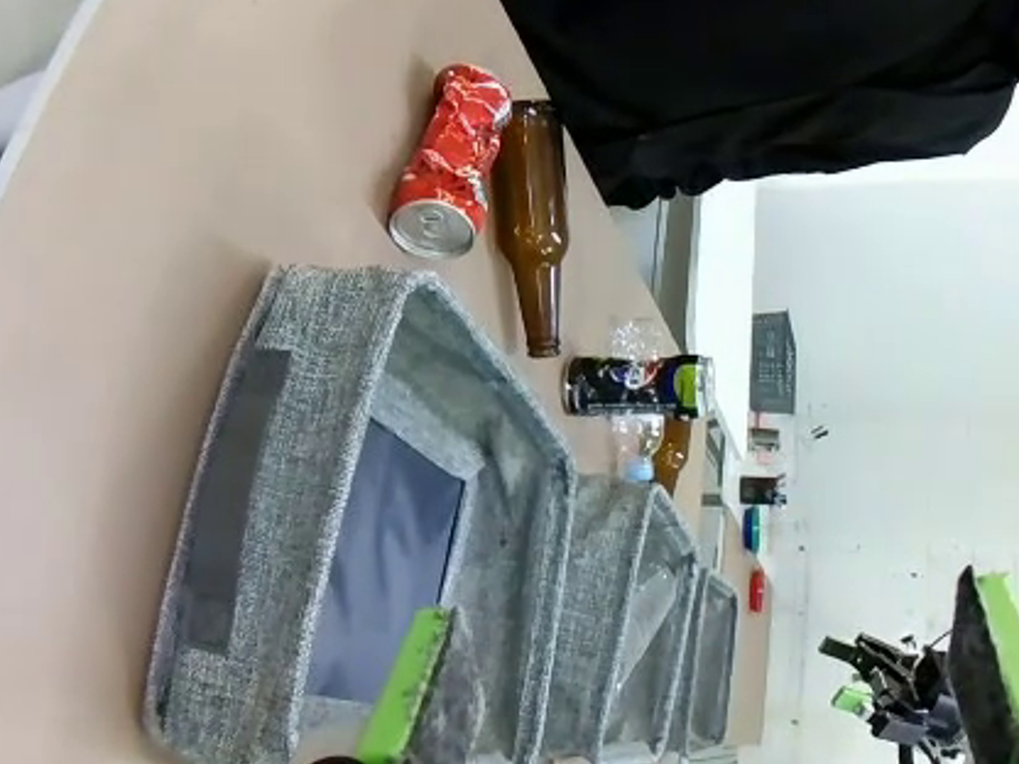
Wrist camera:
Question: I need the 3D location of the brown bottle in the camera's coordinate frame (x right, y down, z forward). What is it in cm?
Answer: (-1.6, -11.1, 64.2)

